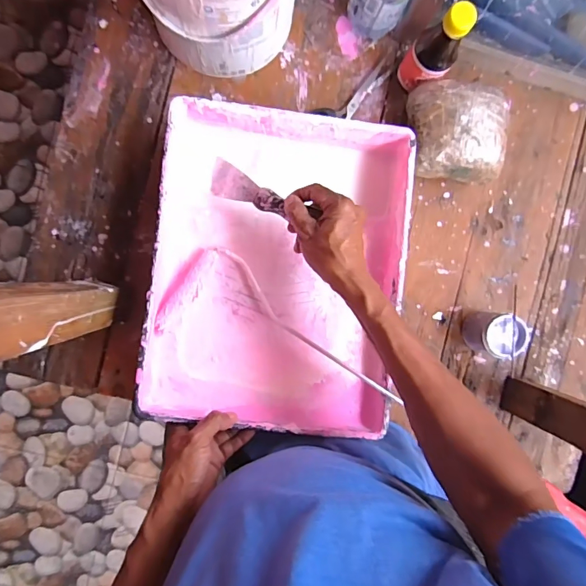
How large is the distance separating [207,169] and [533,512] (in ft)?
1.506

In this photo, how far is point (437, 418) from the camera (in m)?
0.351

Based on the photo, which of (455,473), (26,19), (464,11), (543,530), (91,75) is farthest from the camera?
(26,19)

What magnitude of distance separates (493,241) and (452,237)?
0.060 meters

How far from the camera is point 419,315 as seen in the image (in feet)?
1.917

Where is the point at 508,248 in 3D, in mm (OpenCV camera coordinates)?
(297, -61, 588)

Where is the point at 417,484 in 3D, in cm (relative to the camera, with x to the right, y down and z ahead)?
(13.1, 20.3, 45.0)

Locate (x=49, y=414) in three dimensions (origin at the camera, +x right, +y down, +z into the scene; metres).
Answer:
(-0.724, 0.361, 1.267)

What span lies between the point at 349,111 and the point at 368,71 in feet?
0.195

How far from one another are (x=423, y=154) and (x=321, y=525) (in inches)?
16.72

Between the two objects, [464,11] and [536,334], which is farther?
[536,334]

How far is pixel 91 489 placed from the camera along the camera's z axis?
1.279 m

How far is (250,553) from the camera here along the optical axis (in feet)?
0.962

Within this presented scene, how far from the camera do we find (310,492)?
0.320 m

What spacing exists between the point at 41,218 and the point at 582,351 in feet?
2.471

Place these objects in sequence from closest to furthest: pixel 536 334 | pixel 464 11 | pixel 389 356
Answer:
pixel 389 356 < pixel 464 11 < pixel 536 334

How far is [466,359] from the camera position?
1.946 ft

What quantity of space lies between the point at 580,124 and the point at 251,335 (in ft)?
1.761

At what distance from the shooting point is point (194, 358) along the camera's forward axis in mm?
479

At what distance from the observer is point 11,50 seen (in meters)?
1.213

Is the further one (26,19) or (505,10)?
(26,19)

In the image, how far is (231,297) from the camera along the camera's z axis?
498 millimetres

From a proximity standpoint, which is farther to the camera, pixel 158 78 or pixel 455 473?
pixel 158 78
